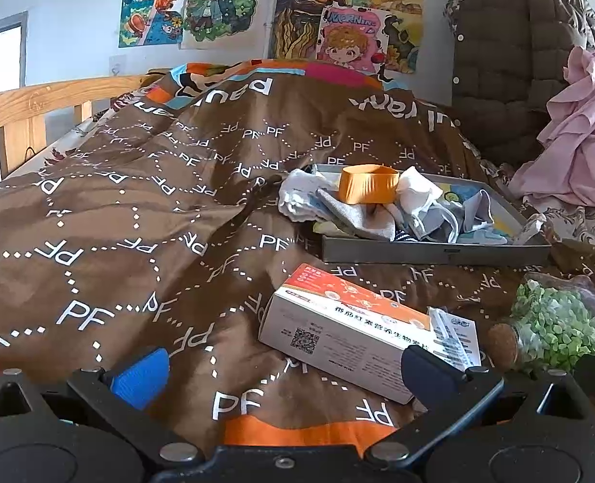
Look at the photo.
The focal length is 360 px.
| range offset the spot at x=97, y=38 behind the spot at x=325, y=172 | 407 millimeters |
| estimated depth of the spot at x=37, y=136 | 491 millimeters |
| depth of the spot at x=528, y=303 | 310 millimeters |
| depth reading for the spot at x=507, y=360 | 278 millimeters |
| measured depth of the spot at x=530, y=65 | 714 millimeters |
| the spot at x=243, y=231 depth from viewpoint | 389 millimeters |
